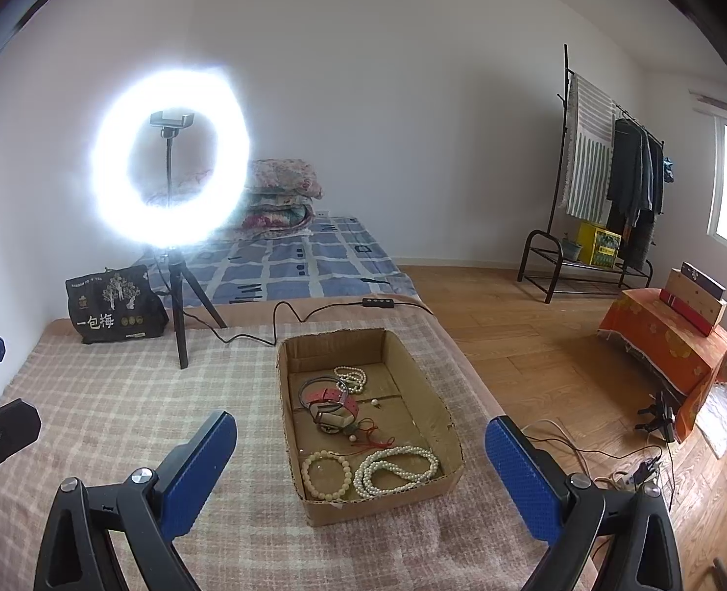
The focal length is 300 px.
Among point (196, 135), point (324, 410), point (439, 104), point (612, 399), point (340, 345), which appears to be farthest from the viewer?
point (439, 104)

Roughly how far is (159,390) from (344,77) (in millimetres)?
1682

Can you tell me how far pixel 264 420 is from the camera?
358 mm

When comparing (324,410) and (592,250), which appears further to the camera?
(592,250)

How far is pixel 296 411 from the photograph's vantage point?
373mm

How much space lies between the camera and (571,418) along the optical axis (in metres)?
0.772

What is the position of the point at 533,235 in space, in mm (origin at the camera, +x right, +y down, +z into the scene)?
(1082, -404, 1694)

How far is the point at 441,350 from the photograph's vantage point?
1.691ft

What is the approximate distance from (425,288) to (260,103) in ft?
4.507

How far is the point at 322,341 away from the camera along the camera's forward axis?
0.446 meters

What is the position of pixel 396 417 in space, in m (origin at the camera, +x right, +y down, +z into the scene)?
(0.044, 0.160, 0.376)

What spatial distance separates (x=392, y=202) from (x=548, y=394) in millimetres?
1321

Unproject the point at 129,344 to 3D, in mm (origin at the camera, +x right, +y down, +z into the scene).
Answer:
(-477, 86, 473)

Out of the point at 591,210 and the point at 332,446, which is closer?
the point at 332,446

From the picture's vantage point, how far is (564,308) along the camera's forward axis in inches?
60.42

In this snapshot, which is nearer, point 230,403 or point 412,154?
point 230,403

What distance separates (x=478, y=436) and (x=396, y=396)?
131 mm

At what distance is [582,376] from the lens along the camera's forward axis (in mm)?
972

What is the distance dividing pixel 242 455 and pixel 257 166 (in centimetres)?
108.6

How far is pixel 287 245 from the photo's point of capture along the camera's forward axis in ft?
3.652

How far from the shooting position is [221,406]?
0.373 m

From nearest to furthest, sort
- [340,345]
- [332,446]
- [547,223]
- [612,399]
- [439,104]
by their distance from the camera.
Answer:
[332,446]
[340,345]
[612,399]
[439,104]
[547,223]

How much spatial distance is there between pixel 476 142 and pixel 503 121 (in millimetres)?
276
